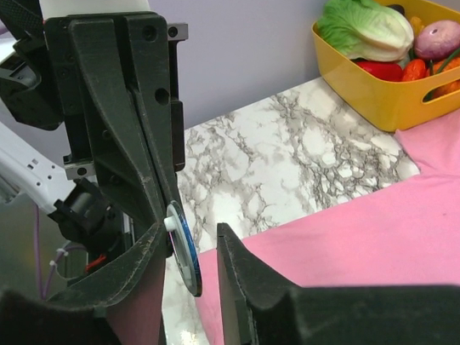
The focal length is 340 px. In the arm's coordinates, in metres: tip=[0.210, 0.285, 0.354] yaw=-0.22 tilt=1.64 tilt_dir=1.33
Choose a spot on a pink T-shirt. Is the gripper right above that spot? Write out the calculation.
Pink T-shirt: at (407, 233)
Spot straight below the gripper: (191, 230)
Offset right in the image ≈ 0.218 m
Offset up in the image ≈ 0.189 m
Image right, in the arm's axes = (cos(yaw), sin(yaw)) = (cos(-0.22), sin(-0.22)) = (0.976, -0.218)
Image up, in the arm's axes = (-sin(yaw), cos(yaw)) = (0.218, 0.976)
Move = offset right × image right + offset up × image up = 0.218 × (0.976, -0.218) + 0.189 × (0.218, 0.976) = (0.254, 0.137) m
Goal = tip + move = (0.210, 0.285) + (0.254, 0.137) = (0.464, 0.422) m
Distance to move = √(0.254² + 0.137²) = 0.289 m
Lined up (within 0.02 m)? 0.289 ≥ 0.02, so no
